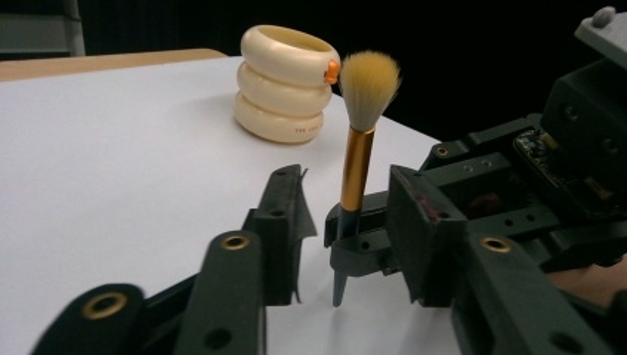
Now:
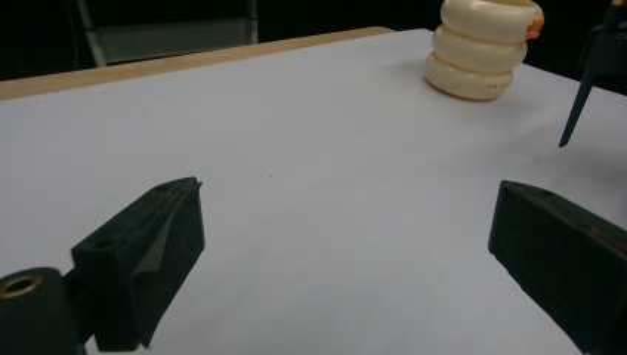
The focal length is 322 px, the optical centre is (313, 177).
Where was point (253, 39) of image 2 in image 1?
[78, 44]
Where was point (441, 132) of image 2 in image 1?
[239, 188]
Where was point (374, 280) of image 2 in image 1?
out of view
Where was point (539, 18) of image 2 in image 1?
[333, 64]
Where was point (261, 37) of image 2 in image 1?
[89, 43]
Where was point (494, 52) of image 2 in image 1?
[297, 96]
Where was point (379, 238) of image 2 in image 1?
out of view
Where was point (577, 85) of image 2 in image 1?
[385, 123]
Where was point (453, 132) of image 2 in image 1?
[253, 186]
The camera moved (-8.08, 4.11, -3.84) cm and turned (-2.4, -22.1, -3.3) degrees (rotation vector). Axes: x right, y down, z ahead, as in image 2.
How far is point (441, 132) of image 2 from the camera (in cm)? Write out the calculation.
Match in image 1: (239, 188)
Lens distortion: small
With the camera's turn undone = (239, 188) rotated by (2.4, 22.1, 3.3) degrees = (365, 174)
Disparity in x = 365 - 441 = -76 px
Pixels from centre = 365 - 313 = 52 px
Depth = (focal length * move right - pixels from centre * move ahead) / disparity = (322 * (-8.08) - 52 * (-3.84)) / (-76) = (-2601.76 - (-199.68)) / (-76) = -2402.08 / (-76) = 31.6 cm
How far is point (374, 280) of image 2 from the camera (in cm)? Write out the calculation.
Match in image 1: out of view, so can't triangulate
Estimated depth: about 17.9 cm
